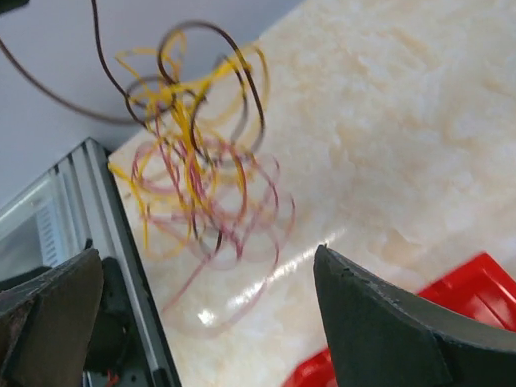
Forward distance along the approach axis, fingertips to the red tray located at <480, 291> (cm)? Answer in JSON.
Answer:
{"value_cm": 2.8}
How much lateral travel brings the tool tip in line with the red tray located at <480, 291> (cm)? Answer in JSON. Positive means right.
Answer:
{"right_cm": 16.1}
